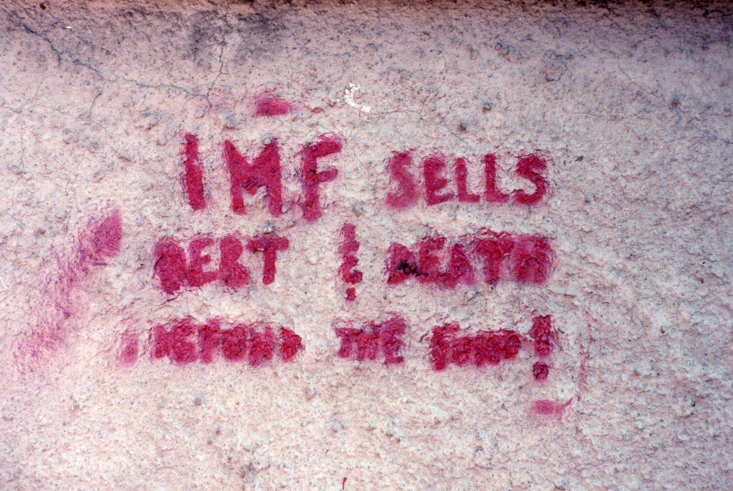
spatial distance pixel (275, 327) to the letter m at (255, 176) ... 0.139 m
depth reading for the letter m ... 0.606 m
pixel (275, 327) depth (from camera) ... 0.592 m
true distance pixel (47, 195) to pixel (418, 79) ... 0.356 m
pixel (170, 225) distance to camera ... 0.598 m
